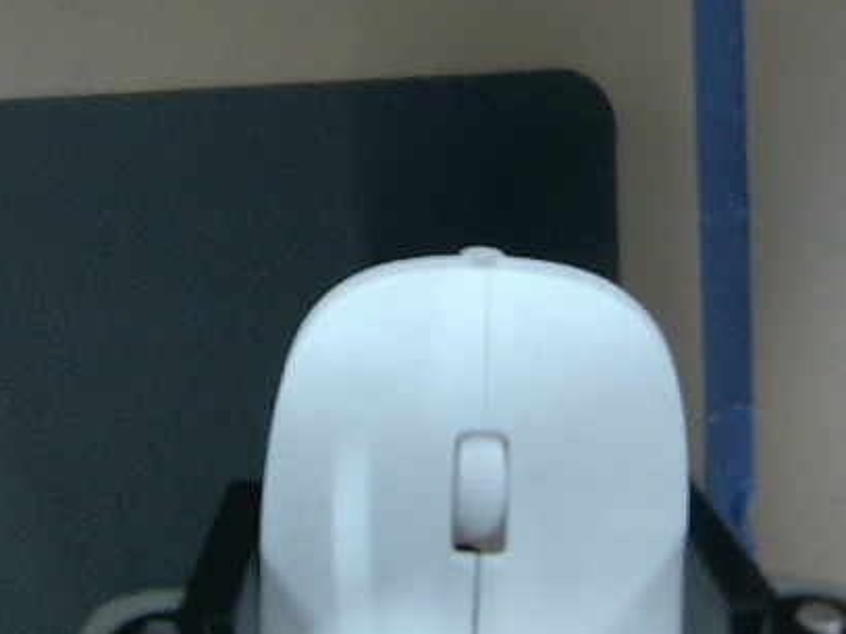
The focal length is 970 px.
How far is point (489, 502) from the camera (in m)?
0.14
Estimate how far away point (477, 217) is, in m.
0.19
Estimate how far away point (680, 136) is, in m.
0.19
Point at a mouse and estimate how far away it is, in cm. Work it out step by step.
Location: (474, 497)
Opposite edges: (267, 461), (686, 461)
Size in the image = 686 − 267 = 419 px
Real size ≈ 6.0 cm
Depth = focal length × real size ÷ size in the image = 970 × 6.0 ÷ 419 = 13.9 cm
